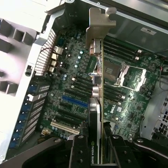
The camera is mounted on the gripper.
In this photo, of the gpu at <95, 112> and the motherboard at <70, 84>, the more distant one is the motherboard.
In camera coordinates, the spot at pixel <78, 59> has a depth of 399 millimetres.
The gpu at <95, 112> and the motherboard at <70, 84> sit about 272 millimetres from each other.
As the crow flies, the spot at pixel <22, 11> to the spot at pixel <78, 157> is 462 millimetres.
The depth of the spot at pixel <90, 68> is 400 millimetres.
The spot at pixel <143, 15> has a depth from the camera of 244 millimetres.
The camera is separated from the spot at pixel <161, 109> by 417 millimetres.
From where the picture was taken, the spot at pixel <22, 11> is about 416 millimetres away.
